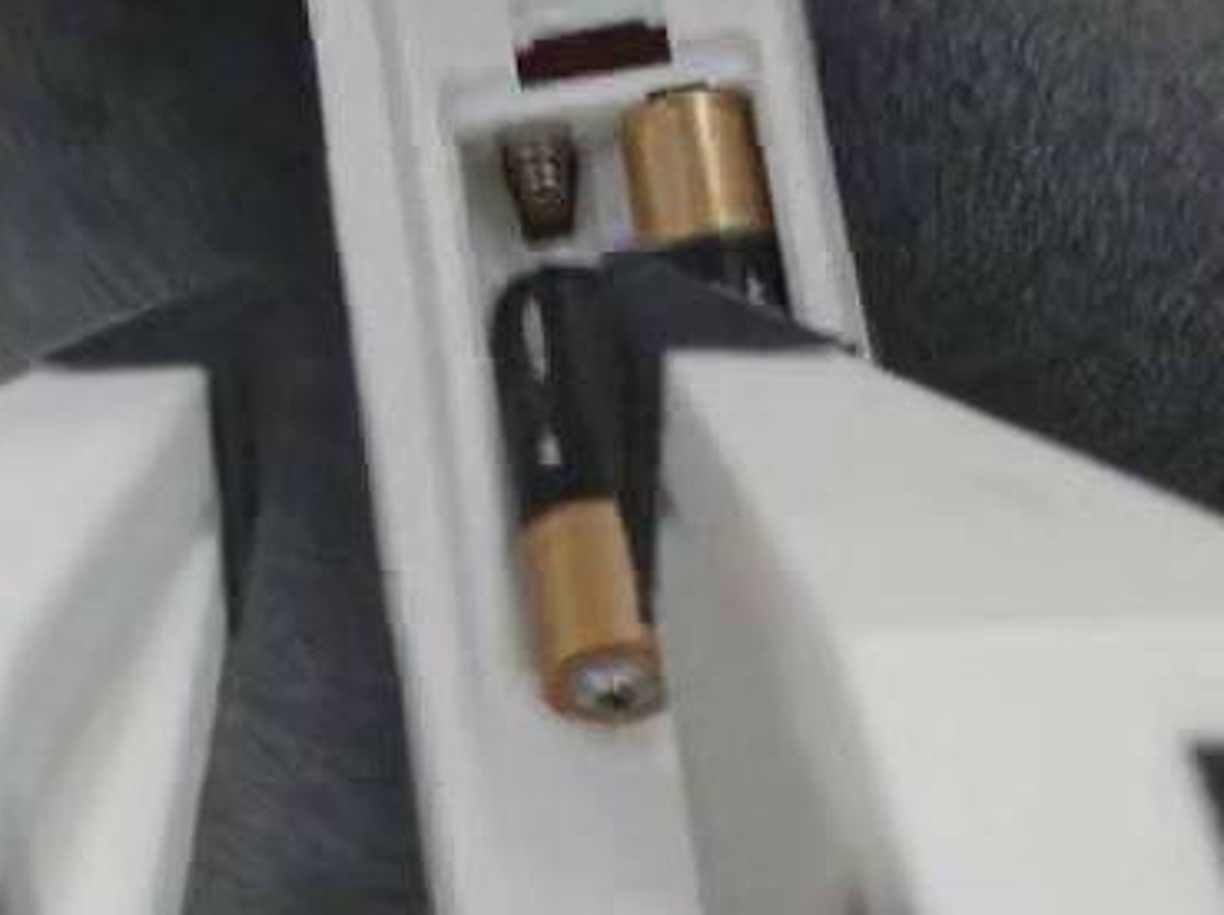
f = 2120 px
| the gold cap near (x=691, y=157) depth from viewpoint | 0.210 meters |
| width (the gold cap near (x=691, y=157)) | 0.013 meters |
